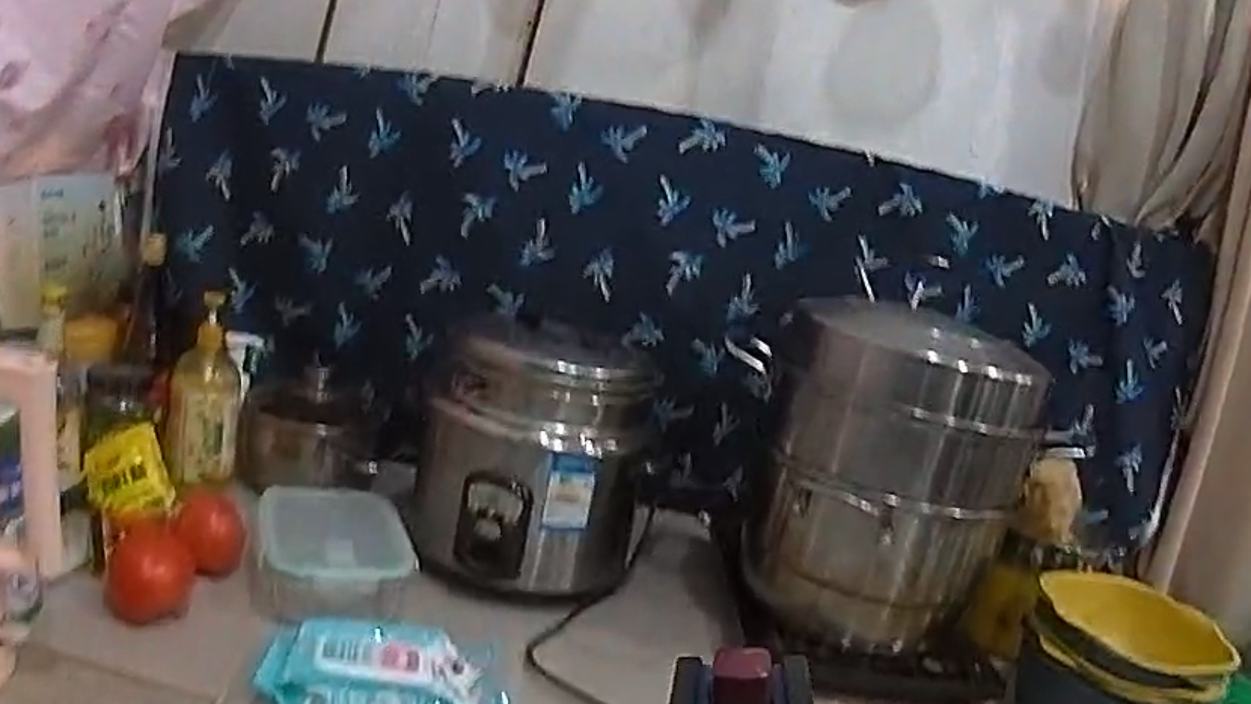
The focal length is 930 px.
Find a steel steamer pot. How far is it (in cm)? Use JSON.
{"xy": [909, 418], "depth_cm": 82.9}
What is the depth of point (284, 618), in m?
0.740
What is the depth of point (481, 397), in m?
0.873
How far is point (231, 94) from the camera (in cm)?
98.2
